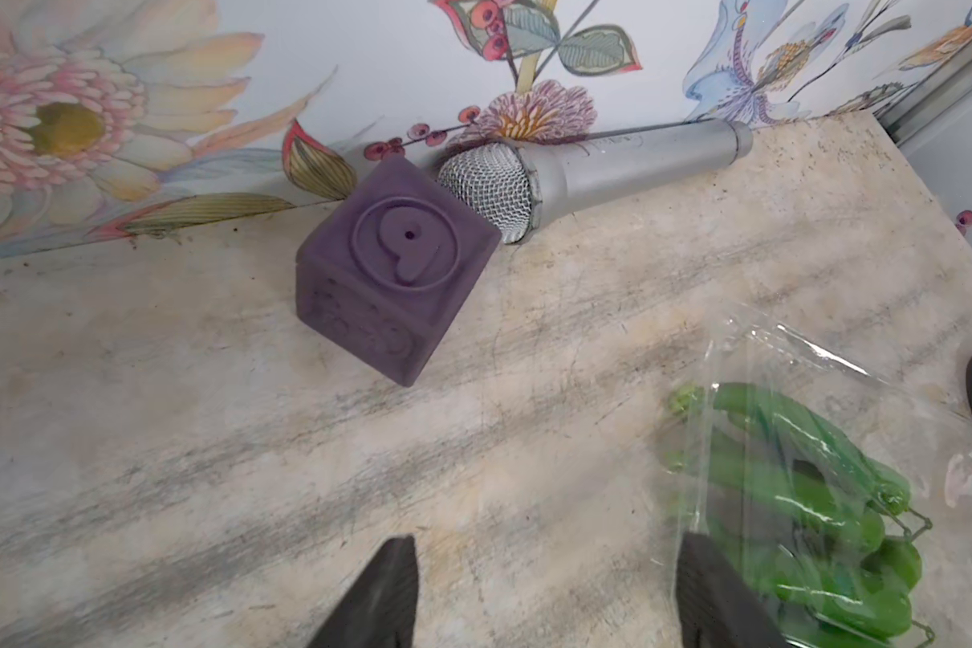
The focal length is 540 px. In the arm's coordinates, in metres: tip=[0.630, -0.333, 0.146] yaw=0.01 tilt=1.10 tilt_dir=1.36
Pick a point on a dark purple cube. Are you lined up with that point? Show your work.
Dark purple cube: at (395, 257)
Where the gripper would land, going straight down: (413, 608)
Error right in the picture ≈ -0.031 m
Error up in the picture ≈ 0.099 m
Picture right, in the arm's axes = (cos(yaw), sin(yaw)) = (cos(0.01), sin(0.01)) = (1.000, 0.010)
Picture up, in the arm's axes = (-sin(yaw), cos(yaw)) = (-0.010, 1.000)
Move = error right · picture right + error up · picture up = -0.031 · (1.000, 0.010) + 0.099 · (-0.010, 1.000) = (-0.032, 0.099) m
Target = tip + move = (0.630, -0.333) + (-0.032, 0.099) = (0.598, -0.234) m
Length of the move = √((-0.032)² + 0.099²) = 0.104 m
Lined up (within 0.02 m)? 0.104 ≥ 0.02, so no
